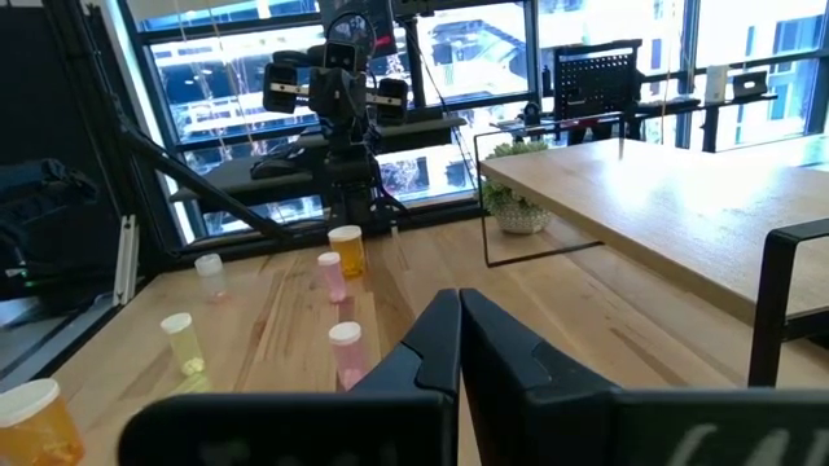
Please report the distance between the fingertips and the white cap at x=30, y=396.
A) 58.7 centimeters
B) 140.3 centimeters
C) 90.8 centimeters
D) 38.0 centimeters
D) 38.0 centimeters
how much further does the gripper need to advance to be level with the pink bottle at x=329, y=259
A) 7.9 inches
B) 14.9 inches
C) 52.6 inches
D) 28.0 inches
B) 14.9 inches
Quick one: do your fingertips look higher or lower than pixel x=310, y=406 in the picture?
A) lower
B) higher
B) higher
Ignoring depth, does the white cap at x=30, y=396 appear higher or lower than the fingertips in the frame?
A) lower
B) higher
A) lower
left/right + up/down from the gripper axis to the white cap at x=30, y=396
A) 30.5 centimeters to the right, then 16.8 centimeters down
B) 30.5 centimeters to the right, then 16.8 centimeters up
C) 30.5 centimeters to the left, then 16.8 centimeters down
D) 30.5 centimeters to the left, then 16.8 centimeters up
C) 30.5 centimeters to the left, then 16.8 centimeters down
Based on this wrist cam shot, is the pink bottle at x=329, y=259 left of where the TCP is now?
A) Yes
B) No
A) Yes
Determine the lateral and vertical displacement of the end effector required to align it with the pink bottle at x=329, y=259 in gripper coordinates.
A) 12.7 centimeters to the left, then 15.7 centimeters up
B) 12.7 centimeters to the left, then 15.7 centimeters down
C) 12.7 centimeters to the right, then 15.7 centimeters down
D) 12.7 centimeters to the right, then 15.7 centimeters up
B) 12.7 centimeters to the left, then 15.7 centimeters down
